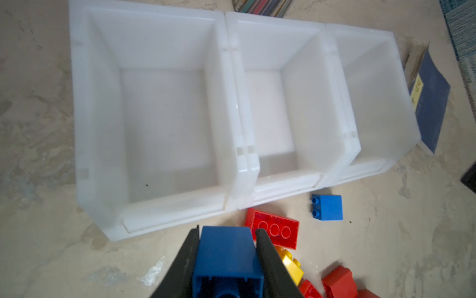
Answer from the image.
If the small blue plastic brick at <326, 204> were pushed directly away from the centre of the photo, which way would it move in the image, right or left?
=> right
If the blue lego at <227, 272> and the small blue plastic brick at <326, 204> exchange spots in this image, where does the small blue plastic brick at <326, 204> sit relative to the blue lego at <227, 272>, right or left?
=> left
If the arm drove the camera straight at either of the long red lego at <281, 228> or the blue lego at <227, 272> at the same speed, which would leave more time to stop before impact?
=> the long red lego
